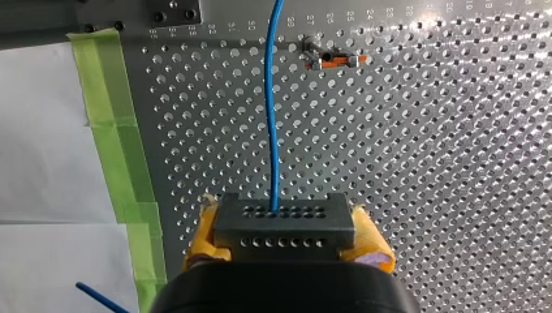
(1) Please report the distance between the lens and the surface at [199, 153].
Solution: 44.3 centimeters
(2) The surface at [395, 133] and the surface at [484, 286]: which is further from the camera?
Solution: the surface at [484, 286]
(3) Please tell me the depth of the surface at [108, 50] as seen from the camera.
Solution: 40.2 centimeters
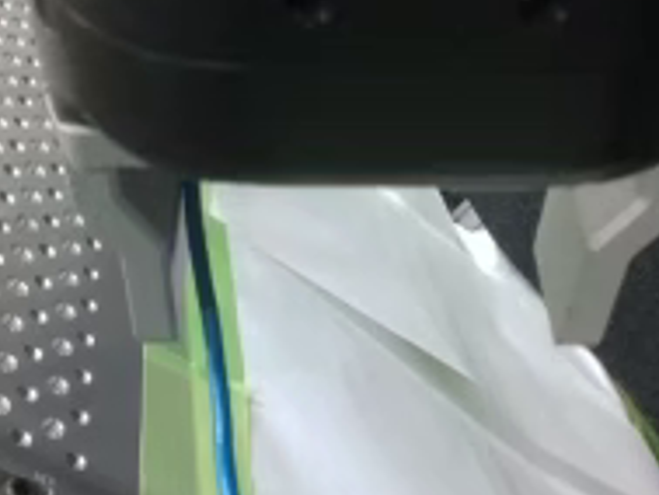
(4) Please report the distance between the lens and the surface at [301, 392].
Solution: 46.7 centimeters
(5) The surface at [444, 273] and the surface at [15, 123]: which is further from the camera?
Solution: the surface at [444, 273]
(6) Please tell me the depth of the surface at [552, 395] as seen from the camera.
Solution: 70.8 centimeters
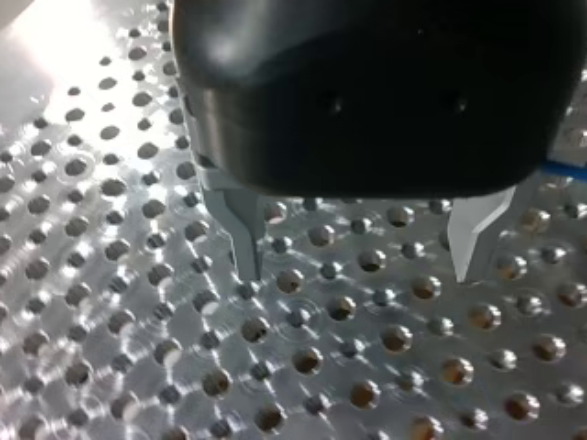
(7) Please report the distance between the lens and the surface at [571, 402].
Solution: 15.6 centimeters
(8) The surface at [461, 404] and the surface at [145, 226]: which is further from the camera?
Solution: the surface at [145, 226]
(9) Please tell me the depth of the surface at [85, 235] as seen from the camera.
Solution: 20.7 centimeters
